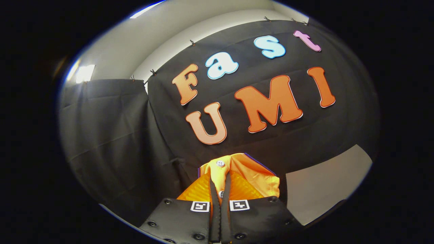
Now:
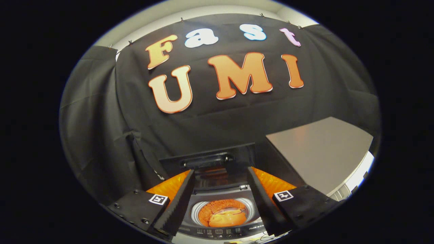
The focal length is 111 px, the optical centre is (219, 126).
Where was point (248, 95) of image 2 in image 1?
[279, 125]
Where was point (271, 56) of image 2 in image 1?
[297, 76]
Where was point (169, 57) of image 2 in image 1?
[197, 92]
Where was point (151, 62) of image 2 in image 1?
[182, 98]
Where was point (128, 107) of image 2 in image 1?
[171, 138]
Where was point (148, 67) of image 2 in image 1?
[181, 103]
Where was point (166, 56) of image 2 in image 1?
[195, 91]
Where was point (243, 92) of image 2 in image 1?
[273, 123]
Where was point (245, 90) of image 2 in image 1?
[276, 121]
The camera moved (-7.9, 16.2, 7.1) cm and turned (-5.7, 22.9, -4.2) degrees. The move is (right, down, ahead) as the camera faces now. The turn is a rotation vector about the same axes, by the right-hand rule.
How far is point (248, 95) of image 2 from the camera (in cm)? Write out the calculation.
Match in image 1: (279, 125)
Lens distortion: too large to triangulate
Depth by eye ≈ 64.6 cm
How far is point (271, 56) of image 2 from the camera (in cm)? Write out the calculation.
Match in image 1: (297, 76)
Lens distortion: too large to triangulate
Depth by eye ≈ 56.2 cm
